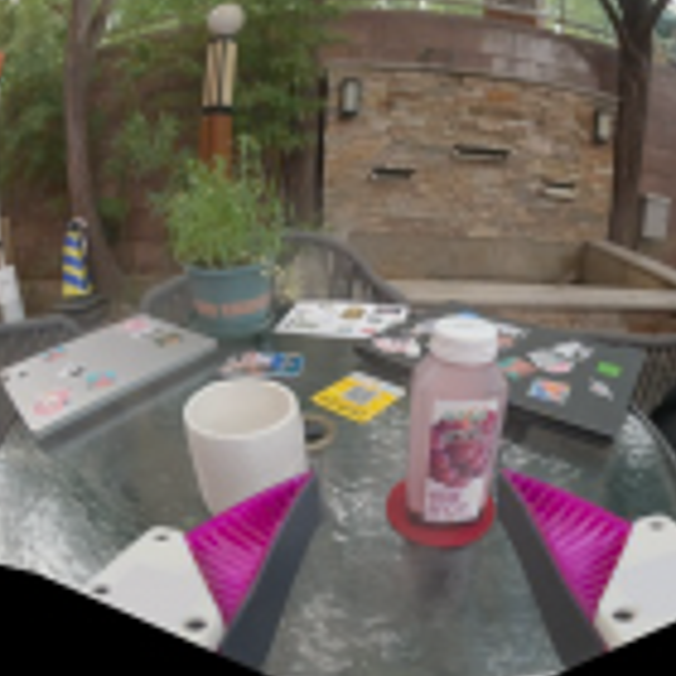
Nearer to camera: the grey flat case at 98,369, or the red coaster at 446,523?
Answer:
The red coaster.
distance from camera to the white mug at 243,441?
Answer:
Approx. 27.1 cm.
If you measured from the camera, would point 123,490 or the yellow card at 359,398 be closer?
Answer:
Point 123,490.
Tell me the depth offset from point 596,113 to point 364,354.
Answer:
Approx. -201.8 cm.
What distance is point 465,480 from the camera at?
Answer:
Approx. 27.4 cm.
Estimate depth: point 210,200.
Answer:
Approx. 59.6 cm.
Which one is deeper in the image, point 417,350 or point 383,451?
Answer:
Point 417,350.
